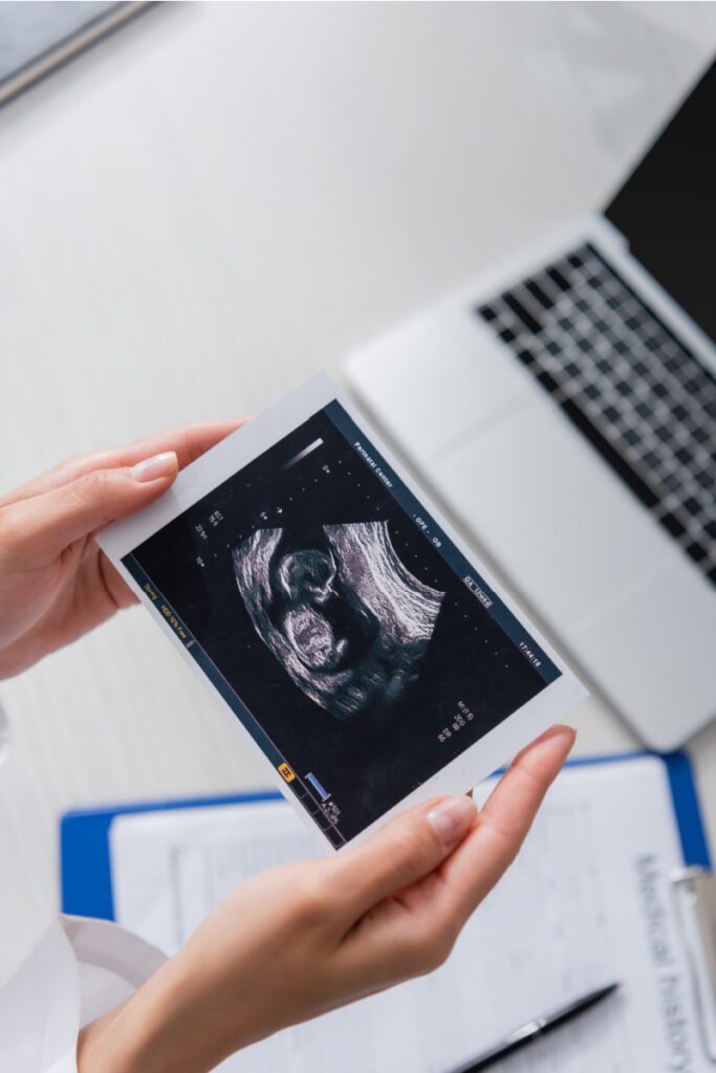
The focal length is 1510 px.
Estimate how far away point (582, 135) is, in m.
0.91
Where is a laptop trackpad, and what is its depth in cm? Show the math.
Location: (550, 516)
Edges: (476, 434), (628, 590)
Size in the image = √((628 - 476)² + (590 - 434)²) = 218 px
Actual size ≈ 11.6 cm
Depth = focal length × actual size / size in the image = 1510 × 11.6 / 218 = 80.3 cm
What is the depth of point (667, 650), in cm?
77.9
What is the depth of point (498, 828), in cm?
59.4
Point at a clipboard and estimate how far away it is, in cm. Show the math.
Location: (96, 848)
Edges: (60, 878), (275, 790)
Size in the image = √((275 - 60)² + (878 - 790)²) = 232 px
Actual size ≈ 11.5 cm
Depth = focal length × actual size / size in the image = 1510 × 11.5 / 232 = 74.8 cm
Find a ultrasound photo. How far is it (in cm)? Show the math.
Location: (334, 626)
Edges: (225, 481), (441, 767)
Size in the image = √((441 - 225)² + (767 - 481)²) = 358 px
Actual size ≈ 15.0 cm
Depth = focal length × actual size / size in the image = 1510 × 15.0 / 358 = 63.3 cm
